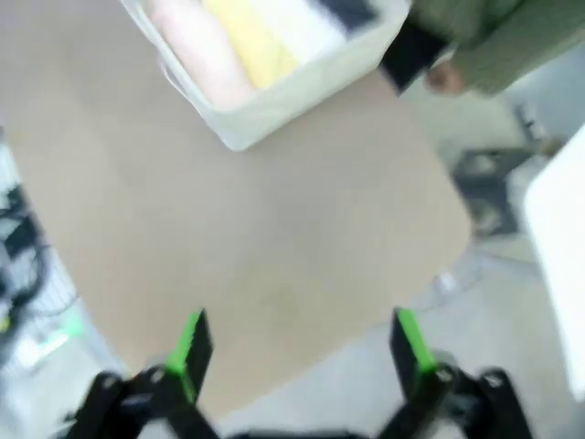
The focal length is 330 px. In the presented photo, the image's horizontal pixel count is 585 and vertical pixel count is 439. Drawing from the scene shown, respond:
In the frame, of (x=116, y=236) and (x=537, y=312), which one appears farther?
(x=537, y=312)

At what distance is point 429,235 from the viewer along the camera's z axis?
0.49 m

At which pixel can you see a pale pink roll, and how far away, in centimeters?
(196, 50), 34.3 centimeters

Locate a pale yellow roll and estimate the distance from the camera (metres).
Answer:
(252, 40), 0.387 metres

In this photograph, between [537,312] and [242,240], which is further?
[537,312]

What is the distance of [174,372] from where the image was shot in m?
0.09

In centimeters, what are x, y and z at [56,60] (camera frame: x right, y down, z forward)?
(-41.8, -29.4, 42.5)

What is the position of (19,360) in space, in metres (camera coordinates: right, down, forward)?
(-0.671, 0.328, 0.564)

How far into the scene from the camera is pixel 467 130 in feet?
4.93

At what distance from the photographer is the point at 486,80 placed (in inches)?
18.39

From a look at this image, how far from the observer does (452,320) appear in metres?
1.49

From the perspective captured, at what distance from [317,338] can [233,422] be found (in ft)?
3.98

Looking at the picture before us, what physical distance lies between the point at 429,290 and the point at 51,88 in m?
1.58

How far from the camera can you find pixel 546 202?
0.54 metres

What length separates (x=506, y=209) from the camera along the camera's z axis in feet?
3.44

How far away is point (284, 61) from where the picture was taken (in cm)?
39.0

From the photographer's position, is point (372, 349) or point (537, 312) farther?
point (537, 312)

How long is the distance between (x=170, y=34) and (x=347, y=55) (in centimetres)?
21.3

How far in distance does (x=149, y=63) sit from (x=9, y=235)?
51.0cm
